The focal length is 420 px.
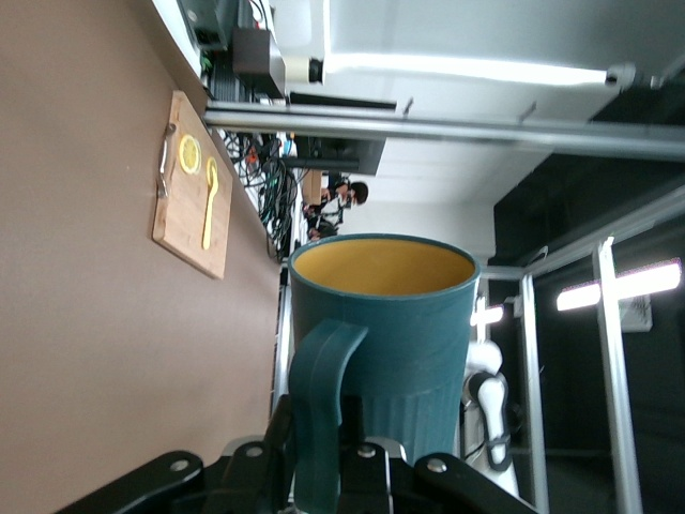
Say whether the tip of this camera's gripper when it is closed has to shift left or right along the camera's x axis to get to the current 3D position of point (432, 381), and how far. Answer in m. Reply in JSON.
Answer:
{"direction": "right", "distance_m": 0.042}

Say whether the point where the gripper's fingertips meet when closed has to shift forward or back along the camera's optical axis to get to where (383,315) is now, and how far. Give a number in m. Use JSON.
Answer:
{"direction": "back", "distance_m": 0.026}

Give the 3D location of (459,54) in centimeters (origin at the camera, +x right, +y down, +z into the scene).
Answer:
(88.7, -161.5, 320.8)

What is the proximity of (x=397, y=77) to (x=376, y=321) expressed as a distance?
363.5 centimetres

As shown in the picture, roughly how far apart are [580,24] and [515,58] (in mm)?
468

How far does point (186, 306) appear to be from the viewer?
2.403 feet

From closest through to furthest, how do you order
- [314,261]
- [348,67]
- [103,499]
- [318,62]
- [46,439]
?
[103,499] → [314,261] → [46,439] → [318,62] → [348,67]

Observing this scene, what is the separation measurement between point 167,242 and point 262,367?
1.094m

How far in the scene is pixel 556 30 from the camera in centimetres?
296.8

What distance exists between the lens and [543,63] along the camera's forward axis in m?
3.270

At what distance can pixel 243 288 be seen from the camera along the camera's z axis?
118.8 centimetres

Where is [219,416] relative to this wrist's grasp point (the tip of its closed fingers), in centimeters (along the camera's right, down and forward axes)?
(-29.2, 30.9, 82.9)

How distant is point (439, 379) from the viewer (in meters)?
0.153

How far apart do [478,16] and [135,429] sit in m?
3.263

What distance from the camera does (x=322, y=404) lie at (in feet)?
0.419

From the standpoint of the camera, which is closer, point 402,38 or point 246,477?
point 246,477

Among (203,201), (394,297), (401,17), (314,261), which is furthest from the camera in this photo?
(401,17)

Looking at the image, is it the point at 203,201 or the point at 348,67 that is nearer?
the point at 203,201

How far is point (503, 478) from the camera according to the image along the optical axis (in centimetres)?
95.1

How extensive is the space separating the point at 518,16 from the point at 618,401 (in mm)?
2711

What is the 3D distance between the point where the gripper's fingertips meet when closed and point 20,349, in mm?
318

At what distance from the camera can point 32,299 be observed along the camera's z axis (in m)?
0.354

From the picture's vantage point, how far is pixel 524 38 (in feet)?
9.967

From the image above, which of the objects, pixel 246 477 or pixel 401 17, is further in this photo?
pixel 401 17

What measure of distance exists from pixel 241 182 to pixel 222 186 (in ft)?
0.884

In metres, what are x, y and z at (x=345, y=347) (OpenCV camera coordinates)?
(0.000, 0.027, 0.133)

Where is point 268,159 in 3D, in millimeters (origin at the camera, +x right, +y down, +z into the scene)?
(-228, -301, 1217)
